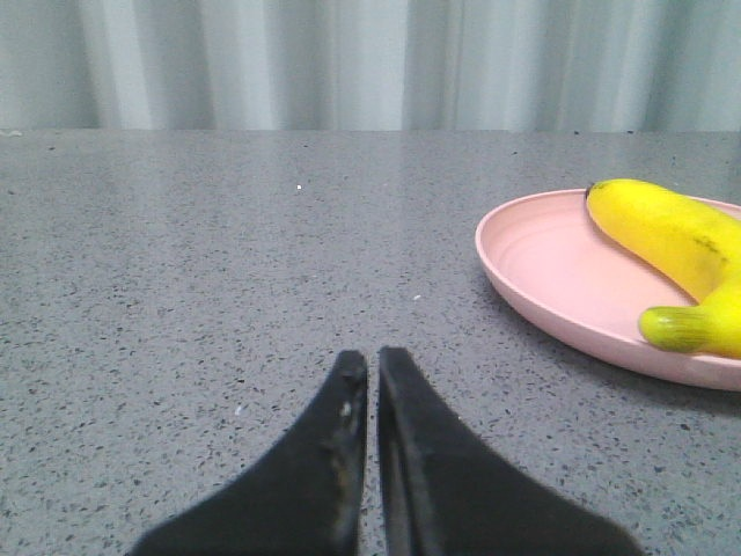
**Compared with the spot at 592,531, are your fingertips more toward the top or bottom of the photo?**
Top.

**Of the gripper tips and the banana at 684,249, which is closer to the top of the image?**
The banana at 684,249.

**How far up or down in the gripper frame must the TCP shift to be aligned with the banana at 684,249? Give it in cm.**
Down by 3.0 cm.

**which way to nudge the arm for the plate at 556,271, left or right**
Right.

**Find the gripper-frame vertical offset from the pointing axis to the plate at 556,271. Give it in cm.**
Down by 5.8 cm.

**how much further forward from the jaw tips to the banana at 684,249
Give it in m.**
0.182 m.

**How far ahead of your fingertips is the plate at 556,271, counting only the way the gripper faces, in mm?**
220 mm.

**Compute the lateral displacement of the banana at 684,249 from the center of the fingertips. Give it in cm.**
Right by 16.6 cm.

